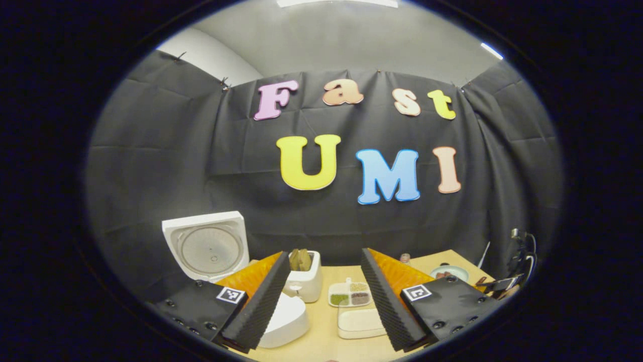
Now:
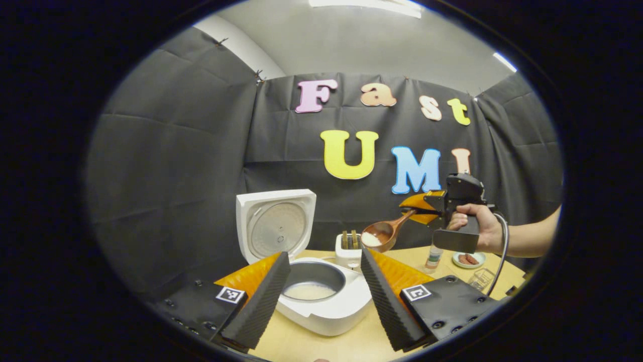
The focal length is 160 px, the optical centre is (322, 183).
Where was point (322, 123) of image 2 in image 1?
[281, 129]
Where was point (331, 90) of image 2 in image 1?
[292, 92]
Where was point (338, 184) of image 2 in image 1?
[299, 195]
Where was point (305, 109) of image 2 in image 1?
[264, 116]
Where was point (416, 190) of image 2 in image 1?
[388, 198]
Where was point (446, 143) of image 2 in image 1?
[426, 142]
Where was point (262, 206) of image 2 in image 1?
[184, 231]
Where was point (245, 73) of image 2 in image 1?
[209, 83]
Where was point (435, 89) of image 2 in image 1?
[413, 80]
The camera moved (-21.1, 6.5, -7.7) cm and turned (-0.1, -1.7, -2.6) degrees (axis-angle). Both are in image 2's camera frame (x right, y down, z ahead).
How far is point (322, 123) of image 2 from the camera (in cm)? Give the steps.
In image 1: (281, 129)
Lens distortion: too large to triangulate
Depth ≈ 97.8 cm
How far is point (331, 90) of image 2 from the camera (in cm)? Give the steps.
In image 1: (292, 92)
Lens distortion: too large to triangulate
Depth ≈ 98.3 cm
